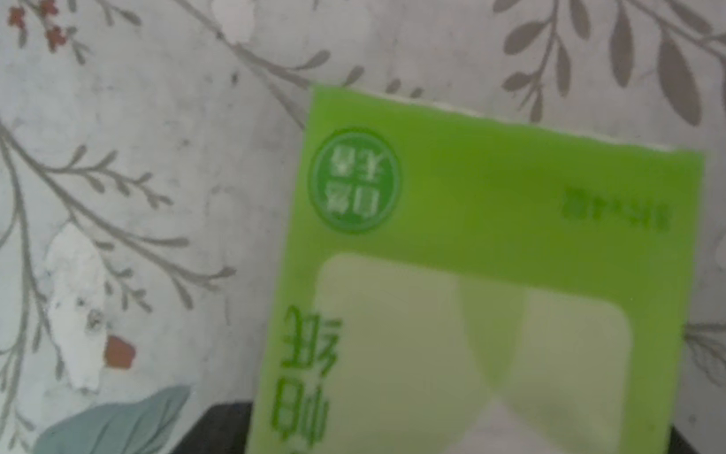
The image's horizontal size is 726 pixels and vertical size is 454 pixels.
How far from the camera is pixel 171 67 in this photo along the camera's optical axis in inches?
4.37

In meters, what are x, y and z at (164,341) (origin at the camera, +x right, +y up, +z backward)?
(-0.035, -0.018, -0.118)

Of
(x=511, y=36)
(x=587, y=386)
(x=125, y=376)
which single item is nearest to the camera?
(x=587, y=386)

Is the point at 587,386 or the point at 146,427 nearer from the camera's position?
the point at 587,386

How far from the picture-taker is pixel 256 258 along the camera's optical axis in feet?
0.367

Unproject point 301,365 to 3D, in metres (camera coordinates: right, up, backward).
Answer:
(-0.007, -0.016, -0.082)

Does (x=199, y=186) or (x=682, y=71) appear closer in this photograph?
(x=682, y=71)

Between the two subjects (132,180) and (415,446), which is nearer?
(415,446)

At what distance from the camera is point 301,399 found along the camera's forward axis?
8.3cm

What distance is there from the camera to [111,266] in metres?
0.118

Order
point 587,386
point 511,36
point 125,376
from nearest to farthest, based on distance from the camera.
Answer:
point 587,386
point 511,36
point 125,376

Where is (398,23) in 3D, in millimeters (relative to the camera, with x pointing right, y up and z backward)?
(6, 34, -101)

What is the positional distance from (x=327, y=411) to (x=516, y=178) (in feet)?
0.121

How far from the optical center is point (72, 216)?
0.390 feet

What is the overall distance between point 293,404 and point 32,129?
75 mm

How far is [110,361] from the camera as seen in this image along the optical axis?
0.121 m

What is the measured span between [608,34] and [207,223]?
78mm

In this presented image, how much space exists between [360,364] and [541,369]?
23 mm

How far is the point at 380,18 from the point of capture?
0.102 meters

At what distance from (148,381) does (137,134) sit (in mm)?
42

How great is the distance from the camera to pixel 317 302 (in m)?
0.081

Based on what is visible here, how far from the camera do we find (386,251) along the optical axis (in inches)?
3.11
